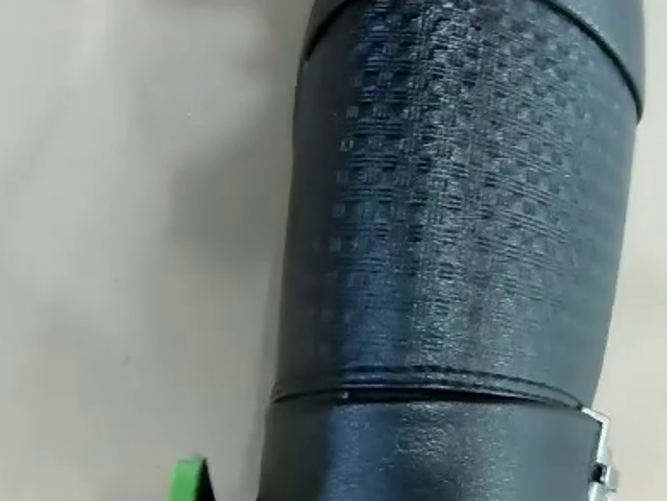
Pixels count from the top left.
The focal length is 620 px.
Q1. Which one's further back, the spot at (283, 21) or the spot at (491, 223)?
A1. spot at (283, 21)

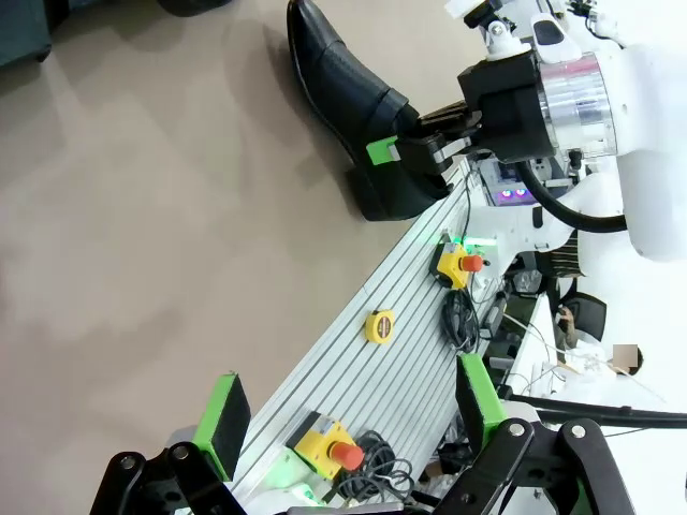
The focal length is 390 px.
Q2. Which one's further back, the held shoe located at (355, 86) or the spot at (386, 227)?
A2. spot at (386, 227)

